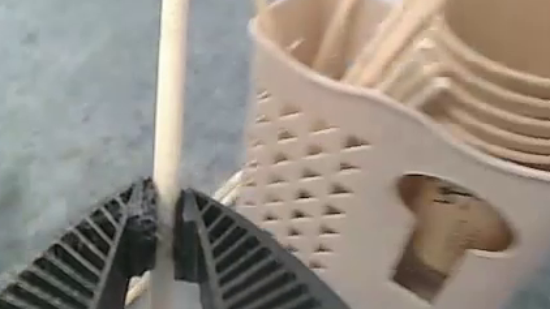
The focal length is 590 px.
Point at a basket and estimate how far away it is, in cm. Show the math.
Location: (338, 153)
Edge pixels: (253, 76), (524, 279)
Size in the image = √((524 - 253)² + (279 - 76)²) = 339 px
Actual size ≈ 13.6 cm
Distance = focal length · actual size / size in the image = 590 · 13.6 / 339 = 23.7 cm
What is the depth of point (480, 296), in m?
0.25
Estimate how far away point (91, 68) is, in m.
0.46
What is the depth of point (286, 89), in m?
0.26
